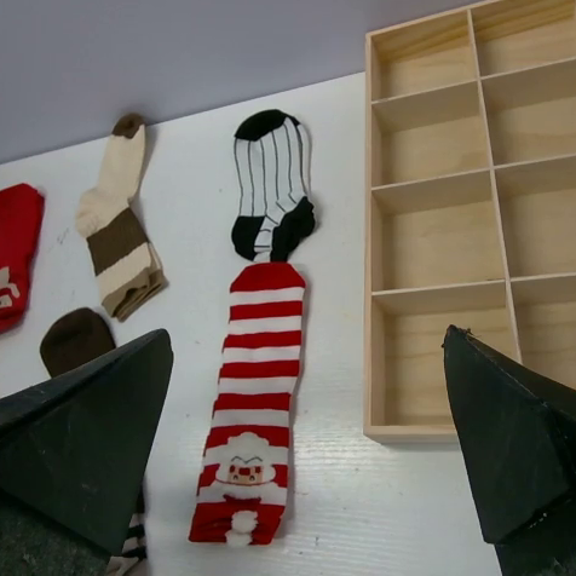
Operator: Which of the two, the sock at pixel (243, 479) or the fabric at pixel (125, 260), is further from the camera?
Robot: the fabric
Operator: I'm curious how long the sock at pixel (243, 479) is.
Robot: 25 centimetres
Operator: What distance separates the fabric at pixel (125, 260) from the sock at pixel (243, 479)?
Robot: 31 centimetres
